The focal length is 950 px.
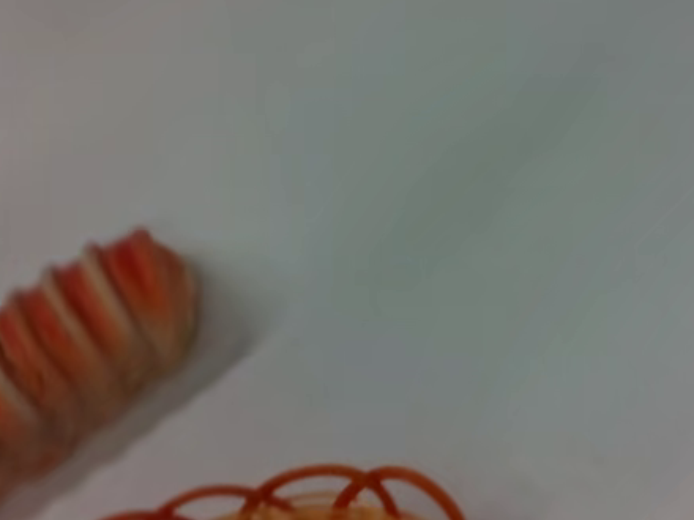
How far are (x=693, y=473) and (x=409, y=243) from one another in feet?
0.439

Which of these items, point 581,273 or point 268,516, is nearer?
point 268,516

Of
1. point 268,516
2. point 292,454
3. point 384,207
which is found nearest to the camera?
point 268,516

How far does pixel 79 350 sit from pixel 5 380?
26 mm

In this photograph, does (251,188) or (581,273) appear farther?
(251,188)

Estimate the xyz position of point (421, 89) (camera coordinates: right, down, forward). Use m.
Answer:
(0.032, -0.074, 0.409)

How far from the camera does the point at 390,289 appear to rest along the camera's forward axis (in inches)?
14.19

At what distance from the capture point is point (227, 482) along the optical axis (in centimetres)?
33.9

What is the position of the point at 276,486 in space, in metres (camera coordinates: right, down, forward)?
(-0.021, 0.069, 0.296)

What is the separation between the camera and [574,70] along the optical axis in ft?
1.276

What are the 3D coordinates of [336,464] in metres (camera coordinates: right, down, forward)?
(-0.003, 0.070, 0.330)

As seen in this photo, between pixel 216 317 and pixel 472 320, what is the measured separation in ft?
0.333

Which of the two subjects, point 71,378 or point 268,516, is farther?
point 71,378

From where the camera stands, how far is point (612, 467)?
0.302 m

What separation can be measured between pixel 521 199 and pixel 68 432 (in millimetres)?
186

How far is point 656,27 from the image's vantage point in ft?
1.272

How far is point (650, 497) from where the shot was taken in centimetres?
29.3

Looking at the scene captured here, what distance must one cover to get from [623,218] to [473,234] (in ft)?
0.184

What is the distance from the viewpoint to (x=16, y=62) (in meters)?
0.501

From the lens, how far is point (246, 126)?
0.428 m

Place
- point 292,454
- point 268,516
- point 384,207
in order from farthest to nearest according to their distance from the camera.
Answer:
point 384,207 > point 292,454 > point 268,516

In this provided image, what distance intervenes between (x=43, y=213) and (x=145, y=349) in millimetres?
119

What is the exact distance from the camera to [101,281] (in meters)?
0.352
